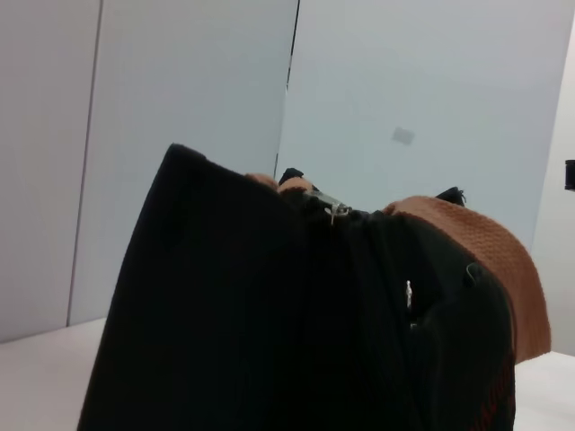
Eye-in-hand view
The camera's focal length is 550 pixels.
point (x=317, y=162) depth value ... 88.9 cm
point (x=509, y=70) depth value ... 77.2 cm
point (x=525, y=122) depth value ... 77.1 cm
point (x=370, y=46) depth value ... 84.3 cm
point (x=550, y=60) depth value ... 75.3 cm
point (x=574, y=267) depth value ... 235.4 cm
